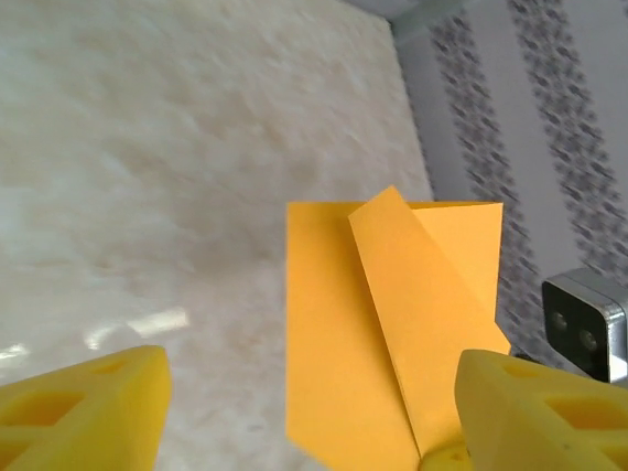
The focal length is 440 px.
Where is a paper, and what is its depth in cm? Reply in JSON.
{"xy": [391, 278], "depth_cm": 16.0}
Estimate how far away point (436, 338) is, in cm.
17.0
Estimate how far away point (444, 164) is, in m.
0.768
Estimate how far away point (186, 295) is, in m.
0.350
